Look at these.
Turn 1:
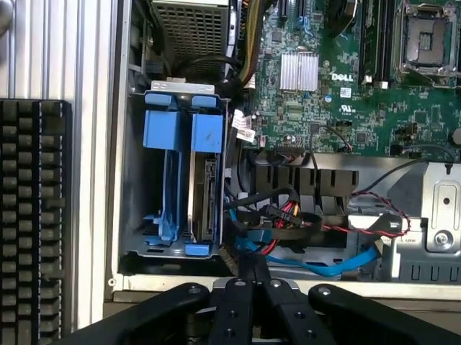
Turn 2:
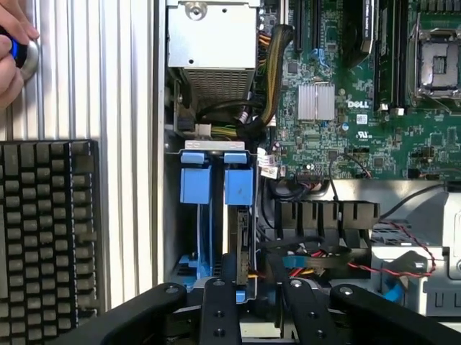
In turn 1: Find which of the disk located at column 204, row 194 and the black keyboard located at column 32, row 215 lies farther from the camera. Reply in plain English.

Ranking the disk located at column 204, row 194 and the black keyboard located at column 32, row 215 by depth, the farther comes out as the black keyboard.

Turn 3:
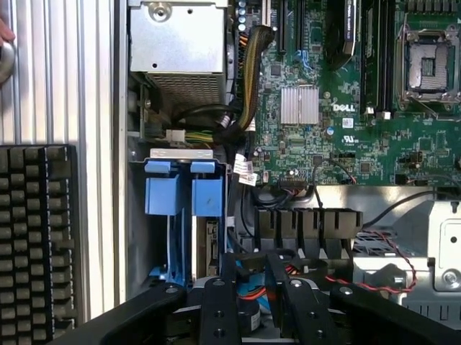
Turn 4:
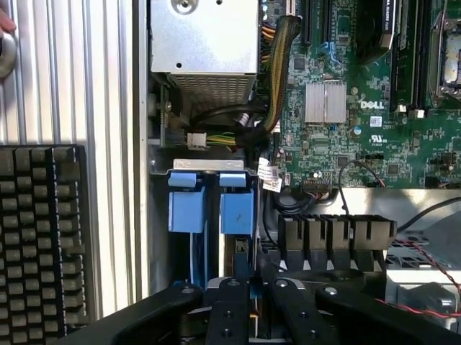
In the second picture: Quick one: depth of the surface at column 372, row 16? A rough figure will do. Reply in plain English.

The depth of the surface at column 372, row 16 is 28 cm.

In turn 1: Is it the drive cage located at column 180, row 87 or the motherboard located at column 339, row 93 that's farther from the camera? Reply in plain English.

Seen from the camera, of the drive cage located at column 180, row 87 and the motherboard located at column 339, row 93 the further one is the motherboard.

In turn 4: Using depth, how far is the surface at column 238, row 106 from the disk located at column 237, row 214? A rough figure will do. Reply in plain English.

The surface at column 238, row 106 and the disk located at column 237, row 214 sit about 10 cm from each other.

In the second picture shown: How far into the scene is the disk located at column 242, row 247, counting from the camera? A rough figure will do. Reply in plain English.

The estimated depth of the disk located at column 242, row 247 from the camera is 22 cm.

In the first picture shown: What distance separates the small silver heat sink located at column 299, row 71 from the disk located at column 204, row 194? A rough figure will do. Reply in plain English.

The straight-line distance between the small silver heat sink located at column 299, row 71 and the disk located at column 204, row 194 is 21 cm.

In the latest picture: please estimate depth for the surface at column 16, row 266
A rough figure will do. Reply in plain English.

By my estimate, the surface at column 16, row 266 is 31 cm from the camera.

